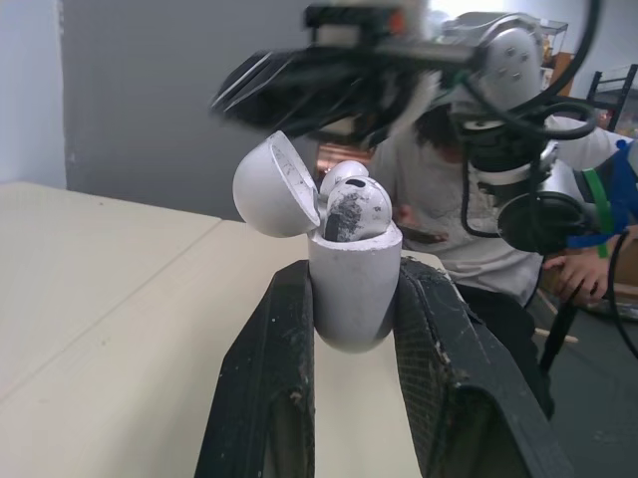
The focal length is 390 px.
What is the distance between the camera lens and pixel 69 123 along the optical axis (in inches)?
29.90

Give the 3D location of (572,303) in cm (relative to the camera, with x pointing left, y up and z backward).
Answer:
(-62.7, -16.5, -95.5)

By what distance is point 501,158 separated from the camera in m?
0.28

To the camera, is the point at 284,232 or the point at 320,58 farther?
the point at 320,58

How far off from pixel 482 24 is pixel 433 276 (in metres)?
0.24

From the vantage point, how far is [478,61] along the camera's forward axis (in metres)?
0.17

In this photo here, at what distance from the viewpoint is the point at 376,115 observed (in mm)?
190

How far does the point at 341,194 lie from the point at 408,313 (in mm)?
27

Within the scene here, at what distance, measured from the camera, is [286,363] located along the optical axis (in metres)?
0.06

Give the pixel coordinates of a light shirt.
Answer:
(438, 199)

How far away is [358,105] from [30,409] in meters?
0.27

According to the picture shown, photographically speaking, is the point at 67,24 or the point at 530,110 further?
the point at 67,24

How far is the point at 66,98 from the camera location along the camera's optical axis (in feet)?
2.44

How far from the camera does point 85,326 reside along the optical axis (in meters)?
0.33

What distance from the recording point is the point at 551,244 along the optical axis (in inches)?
11.99

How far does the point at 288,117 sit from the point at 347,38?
0.05m

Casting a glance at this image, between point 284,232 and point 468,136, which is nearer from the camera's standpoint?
point 284,232

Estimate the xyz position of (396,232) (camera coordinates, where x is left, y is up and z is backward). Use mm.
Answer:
(-16, 1, -81)
